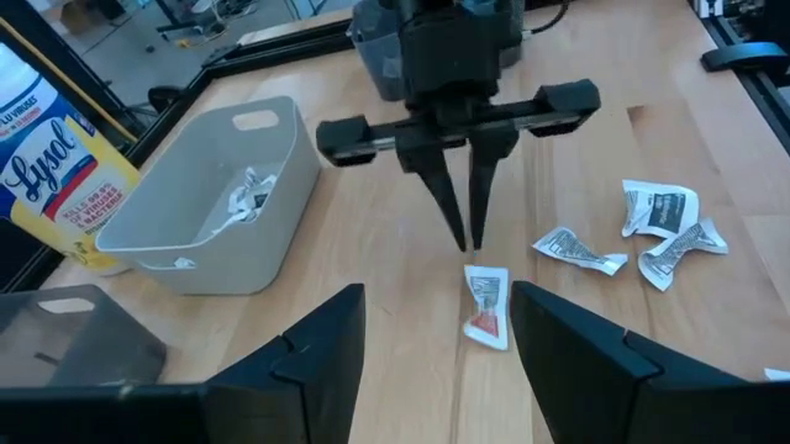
If only the long white packet near x=700, y=238 can be moved, which way, left or right, should it go in the camera image to line up with the gripper?
left
If you stood beside the camera facing the same way as the lens, which side is the grey bin near x=170, y=213 on, left or right?
left
If the goal is to get the plain white packet near x=662, y=205 nearer the photo's vertical midline, should I tap its right or left side?
right
